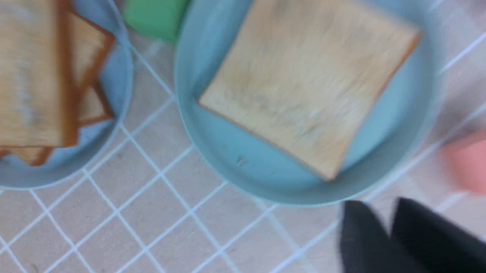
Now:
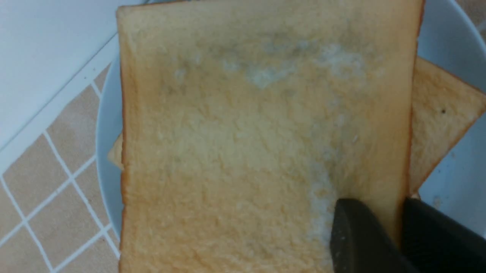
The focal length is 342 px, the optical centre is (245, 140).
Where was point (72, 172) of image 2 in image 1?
out of view
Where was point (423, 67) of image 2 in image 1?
[74, 23]
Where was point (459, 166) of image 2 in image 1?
[127, 81]
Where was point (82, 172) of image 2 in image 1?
out of view
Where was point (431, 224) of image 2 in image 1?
on the gripper
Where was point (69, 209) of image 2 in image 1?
out of view
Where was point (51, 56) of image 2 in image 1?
out of view
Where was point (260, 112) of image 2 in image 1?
out of view
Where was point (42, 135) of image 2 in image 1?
out of view
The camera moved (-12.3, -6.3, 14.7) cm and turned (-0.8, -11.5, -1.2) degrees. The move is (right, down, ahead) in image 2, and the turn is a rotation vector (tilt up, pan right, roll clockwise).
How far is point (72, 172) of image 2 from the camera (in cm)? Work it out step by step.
Match in image 1: out of view, so can't triangulate
Depth: about 21.3 cm
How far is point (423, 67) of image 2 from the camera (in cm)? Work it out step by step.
Match in image 1: (74, 23)
Lens distortion: small
Without the rotation = (74, 23) rotated by (0.8, 11.5, 1.2) degrees = (155, 24)
Parallax in x = 155 - 423 = -268 px
Pixels from centre = 155 - 245 = -90 px
Depth = (focal length * move right - pixels from centre * move ahead) / parallax = (342 * (-12.3) - (-90) * 14.7) / (-268) = (-4206.6 - (-1323)) / (-268) = -2883.6 / (-268) = 10.8 cm
